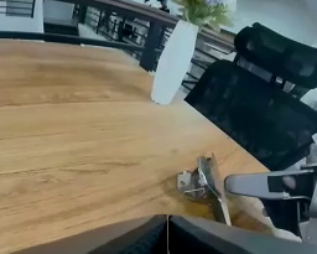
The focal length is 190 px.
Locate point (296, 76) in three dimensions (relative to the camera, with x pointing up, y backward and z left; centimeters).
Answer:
(16.3, -50.1, -43.6)

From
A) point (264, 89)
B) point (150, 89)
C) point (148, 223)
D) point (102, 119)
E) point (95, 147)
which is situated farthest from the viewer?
point (264, 89)

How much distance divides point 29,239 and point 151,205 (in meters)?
0.142

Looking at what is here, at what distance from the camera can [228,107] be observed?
2.246 ft

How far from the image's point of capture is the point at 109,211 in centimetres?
20.2

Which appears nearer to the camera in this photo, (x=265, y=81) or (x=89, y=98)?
(x=89, y=98)

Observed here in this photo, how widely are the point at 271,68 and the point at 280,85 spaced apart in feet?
0.273

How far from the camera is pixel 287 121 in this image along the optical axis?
54.0 centimetres

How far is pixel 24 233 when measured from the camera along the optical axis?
0.146 metres

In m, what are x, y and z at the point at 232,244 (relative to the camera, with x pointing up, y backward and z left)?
(-0.050, -0.069, -0.031)

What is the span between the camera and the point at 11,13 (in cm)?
399.1

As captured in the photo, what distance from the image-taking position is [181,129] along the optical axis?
0.419 metres

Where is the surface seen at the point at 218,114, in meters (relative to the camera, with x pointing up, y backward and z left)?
(0.048, -0.699, -0.230)

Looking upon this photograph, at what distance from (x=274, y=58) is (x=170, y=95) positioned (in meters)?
0.407

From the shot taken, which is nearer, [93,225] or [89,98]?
[93,225]

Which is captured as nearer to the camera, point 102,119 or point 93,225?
point 93,225

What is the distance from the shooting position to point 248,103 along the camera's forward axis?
2.128ft

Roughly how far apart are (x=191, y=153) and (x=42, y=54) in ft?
1.774

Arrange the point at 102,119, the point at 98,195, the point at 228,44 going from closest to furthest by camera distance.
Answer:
the point at 98,195 → the point at 102,119 → the point at 228,44

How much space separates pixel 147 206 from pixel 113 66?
526mm

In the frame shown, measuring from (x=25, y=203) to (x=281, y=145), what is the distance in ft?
2.102

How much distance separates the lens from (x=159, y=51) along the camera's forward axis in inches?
44.08

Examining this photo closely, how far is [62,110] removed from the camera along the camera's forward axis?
32.9 cm
